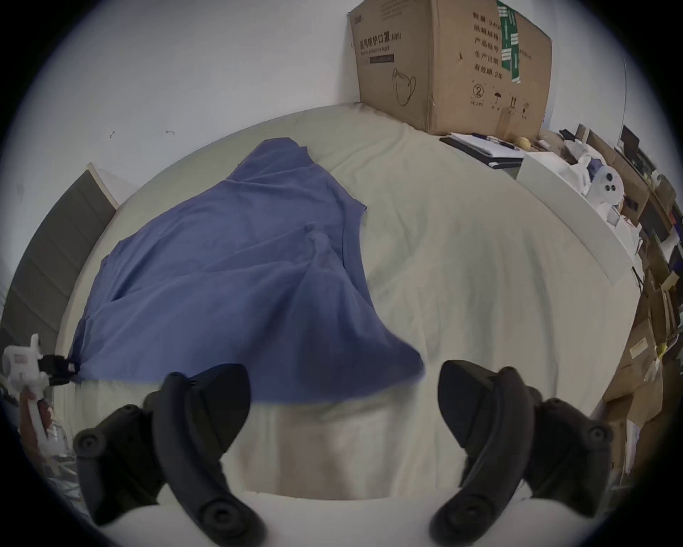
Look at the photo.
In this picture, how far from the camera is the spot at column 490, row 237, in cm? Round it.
19 cm.

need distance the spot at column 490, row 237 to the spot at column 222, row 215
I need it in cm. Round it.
36 cm.

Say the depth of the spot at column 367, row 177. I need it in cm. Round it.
28 cm.

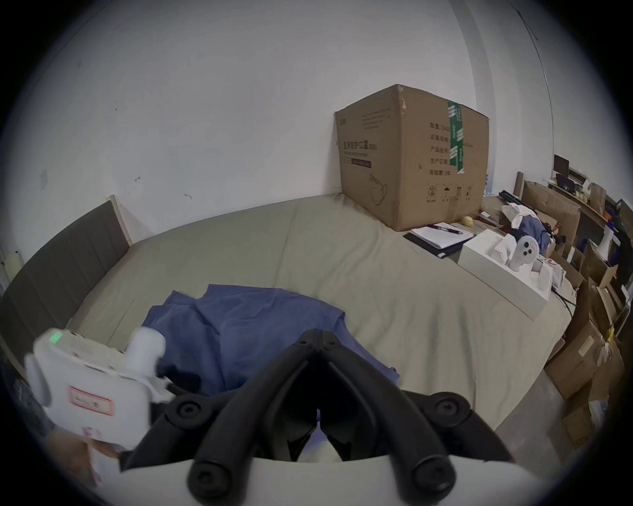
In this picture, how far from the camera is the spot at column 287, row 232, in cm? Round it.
69 cm.

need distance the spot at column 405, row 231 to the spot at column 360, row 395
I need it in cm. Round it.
65 cm.

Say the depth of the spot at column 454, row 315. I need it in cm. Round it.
30 cm.

